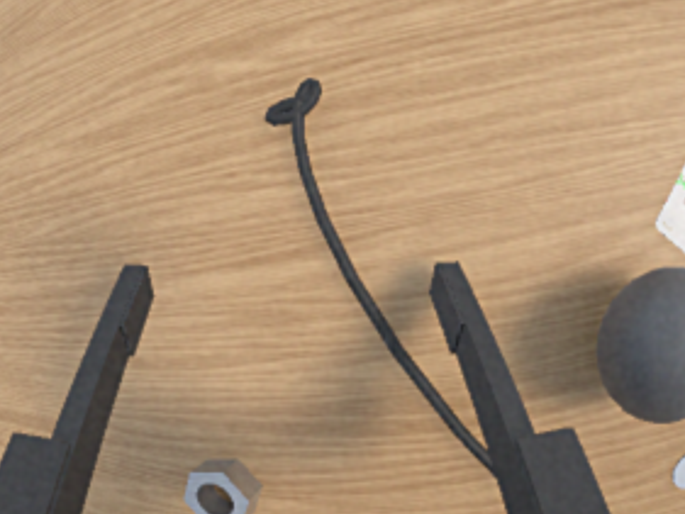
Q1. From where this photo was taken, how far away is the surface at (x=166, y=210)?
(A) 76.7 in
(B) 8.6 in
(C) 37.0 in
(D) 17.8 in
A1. (B) 8.6 in

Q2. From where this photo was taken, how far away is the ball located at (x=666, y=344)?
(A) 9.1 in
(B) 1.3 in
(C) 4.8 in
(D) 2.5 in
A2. (C) 4.8 in

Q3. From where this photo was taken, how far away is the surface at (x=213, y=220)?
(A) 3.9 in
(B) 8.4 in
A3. (B) 8.4 in

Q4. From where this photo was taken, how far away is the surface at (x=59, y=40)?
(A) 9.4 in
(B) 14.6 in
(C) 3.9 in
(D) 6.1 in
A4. (A) 9.4 in

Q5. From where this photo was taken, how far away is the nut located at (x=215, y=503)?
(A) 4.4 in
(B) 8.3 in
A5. (B) 8.3 in

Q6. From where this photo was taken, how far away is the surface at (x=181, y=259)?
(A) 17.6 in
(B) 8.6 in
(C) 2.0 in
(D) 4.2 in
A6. (B) 8.6 in

